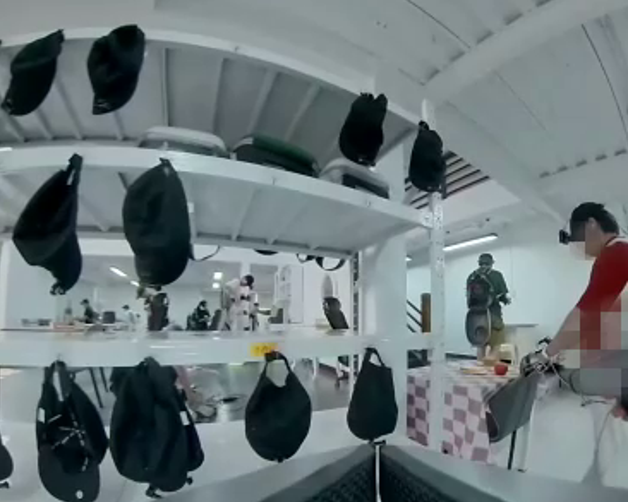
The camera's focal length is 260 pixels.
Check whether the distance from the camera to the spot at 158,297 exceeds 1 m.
Yes.
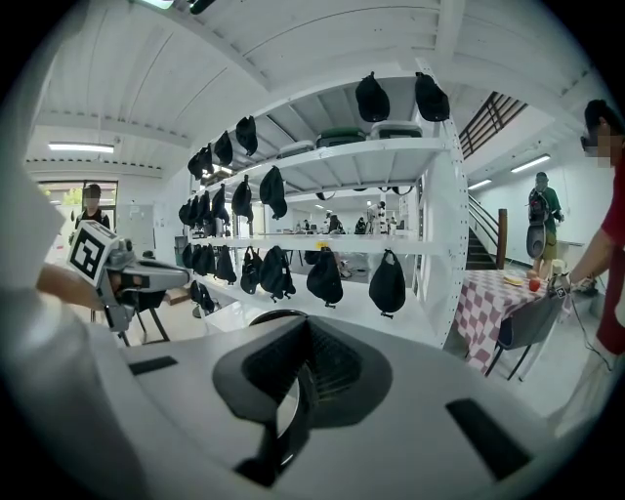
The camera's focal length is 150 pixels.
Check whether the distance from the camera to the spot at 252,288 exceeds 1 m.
No.
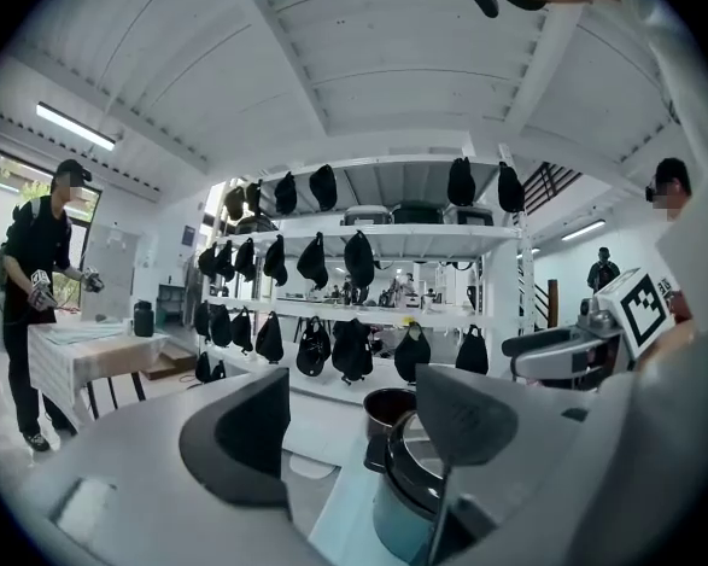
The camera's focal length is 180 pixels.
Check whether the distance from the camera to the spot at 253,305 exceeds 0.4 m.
Yes.
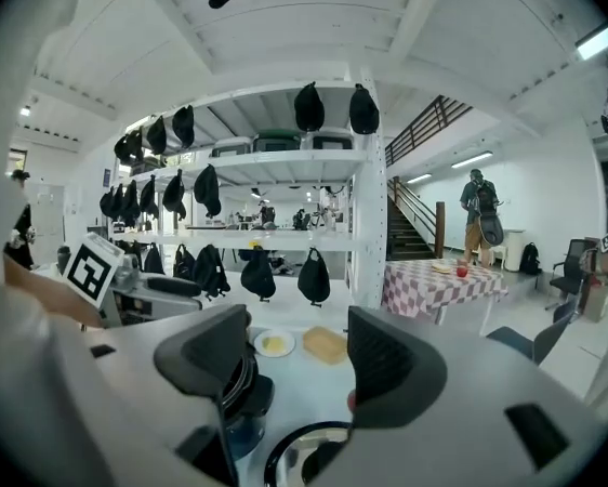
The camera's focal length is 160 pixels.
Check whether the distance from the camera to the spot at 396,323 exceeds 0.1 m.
No.
